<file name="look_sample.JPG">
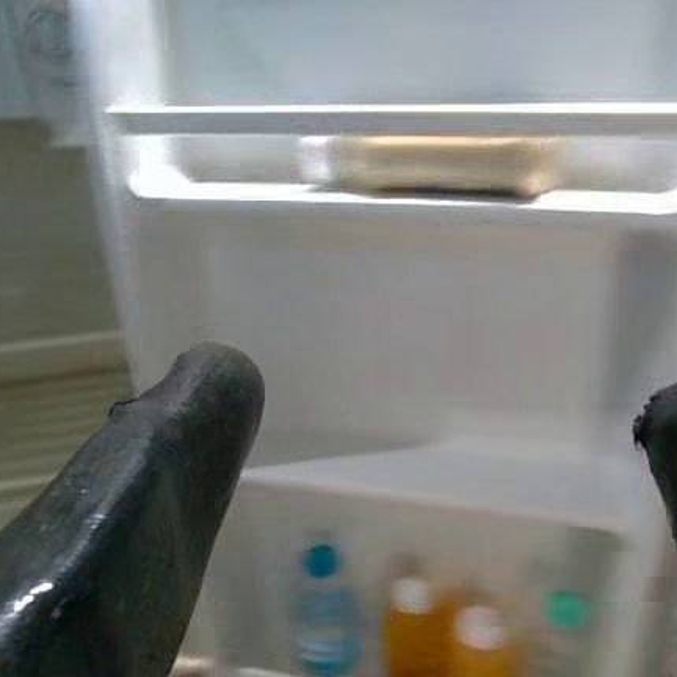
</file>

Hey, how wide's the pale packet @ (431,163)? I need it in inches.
around 1.2 in
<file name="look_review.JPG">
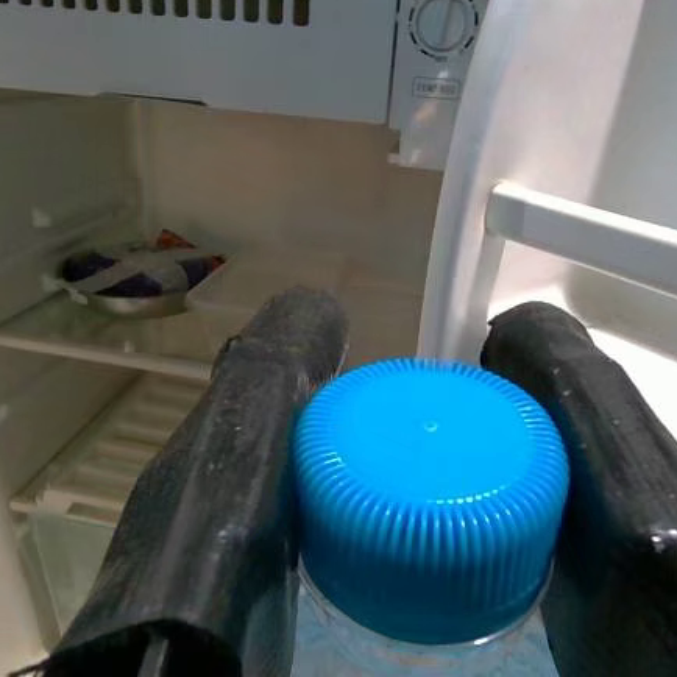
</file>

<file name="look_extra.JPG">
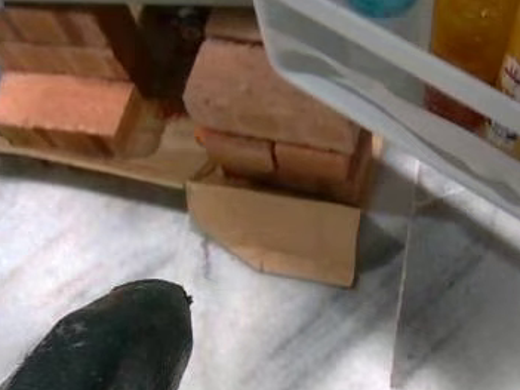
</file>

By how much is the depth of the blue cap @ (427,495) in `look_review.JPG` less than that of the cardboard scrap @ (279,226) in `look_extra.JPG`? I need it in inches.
28.8 in
